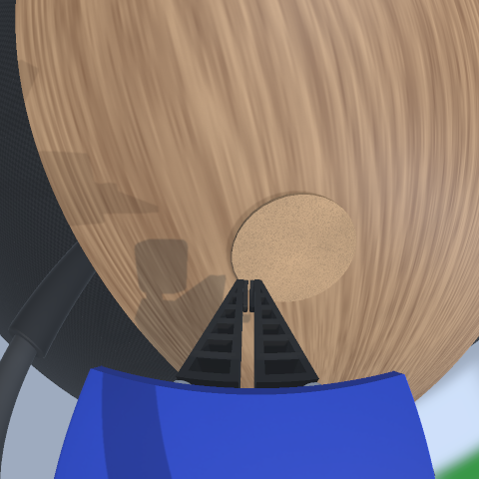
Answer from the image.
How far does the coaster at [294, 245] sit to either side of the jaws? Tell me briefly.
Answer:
Best guess: 3.4 centimeters to the right.
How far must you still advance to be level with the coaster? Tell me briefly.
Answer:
About 5.7 centimeters.
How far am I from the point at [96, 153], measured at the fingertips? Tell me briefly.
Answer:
13.5 centimeters, roughly.
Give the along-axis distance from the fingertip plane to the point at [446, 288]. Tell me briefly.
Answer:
7.6 centimeters or so.
